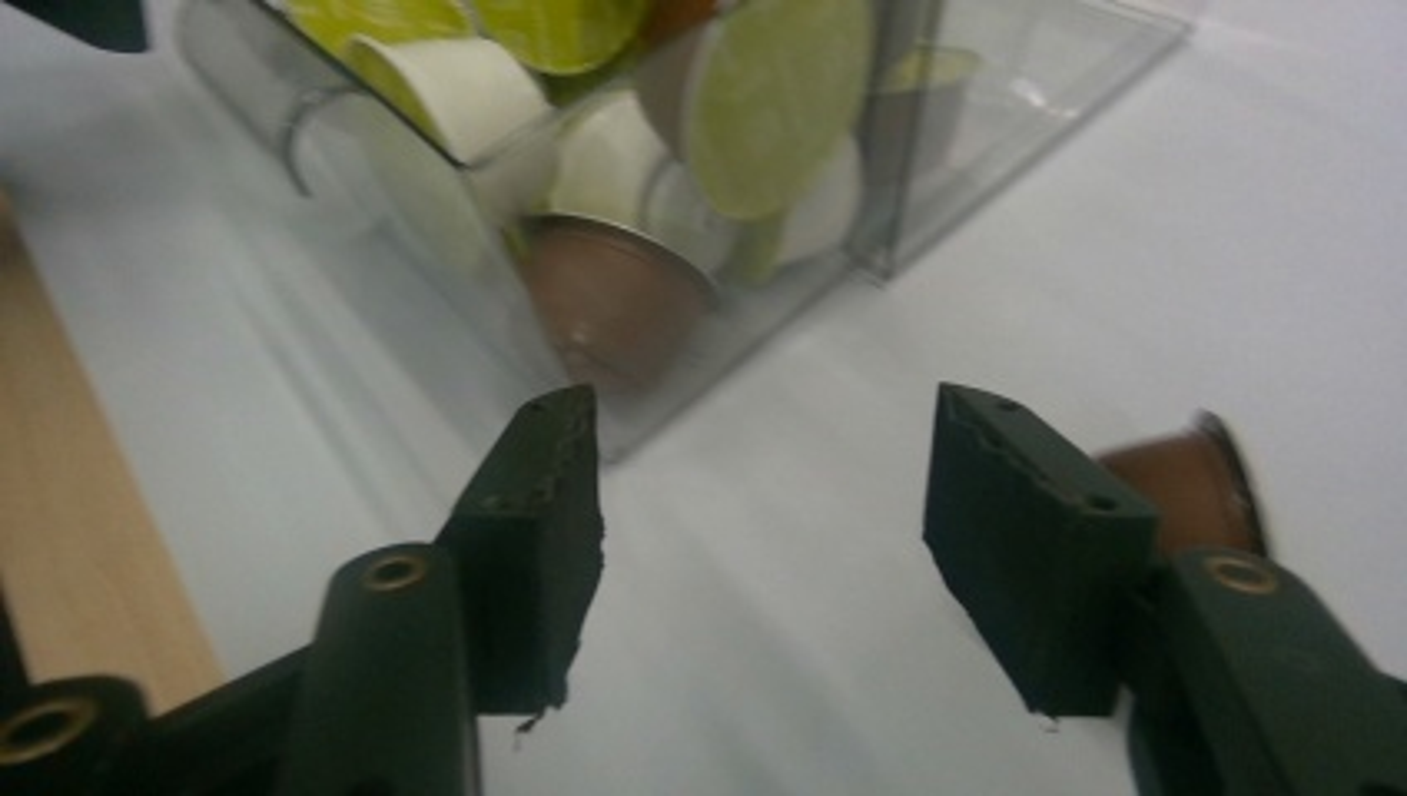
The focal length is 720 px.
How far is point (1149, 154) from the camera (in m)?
0.25
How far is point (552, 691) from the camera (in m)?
0.08
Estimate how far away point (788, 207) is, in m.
0.18
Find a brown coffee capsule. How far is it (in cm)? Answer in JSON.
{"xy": [622, 300], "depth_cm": 16.6}
